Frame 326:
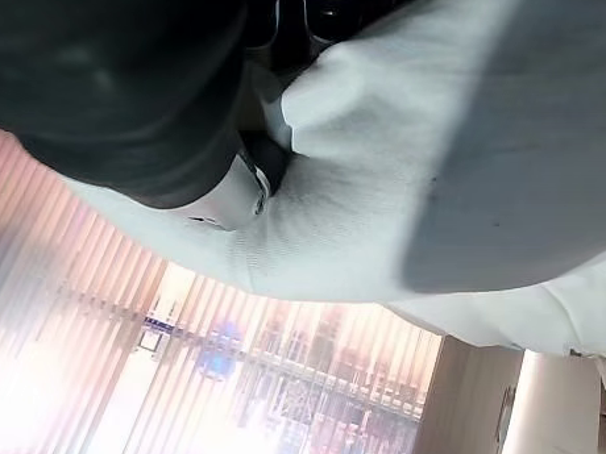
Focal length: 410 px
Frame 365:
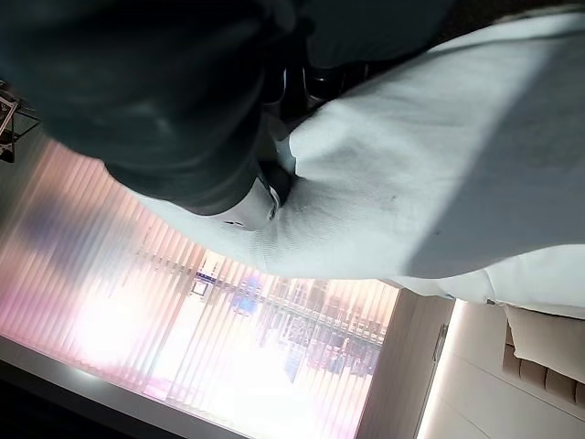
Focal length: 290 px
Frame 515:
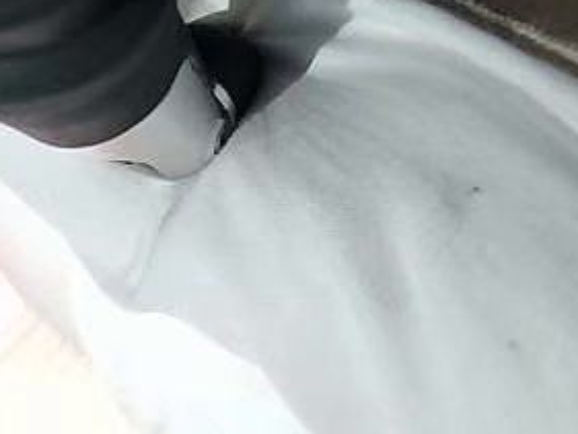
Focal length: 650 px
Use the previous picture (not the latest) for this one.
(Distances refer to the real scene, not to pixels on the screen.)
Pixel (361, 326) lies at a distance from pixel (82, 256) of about 175.4 centimeters.
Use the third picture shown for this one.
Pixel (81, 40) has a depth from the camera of 7.6 centimeters.
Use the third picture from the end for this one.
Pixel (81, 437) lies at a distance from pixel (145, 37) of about 188.6 centimeters.
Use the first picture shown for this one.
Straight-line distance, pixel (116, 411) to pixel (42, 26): 181.6 centimeters.
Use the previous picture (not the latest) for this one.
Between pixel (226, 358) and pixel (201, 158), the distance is 181.0 centimeters.
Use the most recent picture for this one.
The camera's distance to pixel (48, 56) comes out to 7.6 centimeters.
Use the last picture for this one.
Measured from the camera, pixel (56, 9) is 7.0 centimeters away.
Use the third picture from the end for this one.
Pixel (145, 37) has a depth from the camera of 6.8 centimeters.
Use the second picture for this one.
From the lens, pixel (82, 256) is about 175.9 centimeters away.
